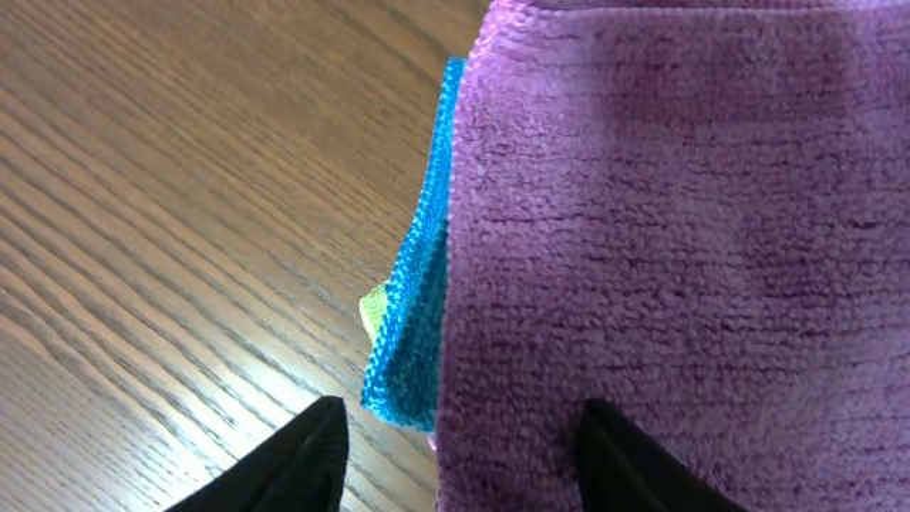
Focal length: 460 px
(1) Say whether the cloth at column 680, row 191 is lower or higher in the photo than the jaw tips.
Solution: Higher
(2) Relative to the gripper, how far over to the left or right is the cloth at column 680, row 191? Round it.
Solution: 5 cm right
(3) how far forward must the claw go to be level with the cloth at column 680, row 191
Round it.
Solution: Around 3 cm
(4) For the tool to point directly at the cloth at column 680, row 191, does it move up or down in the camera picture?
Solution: Up
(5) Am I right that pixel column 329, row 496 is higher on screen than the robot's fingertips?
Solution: No
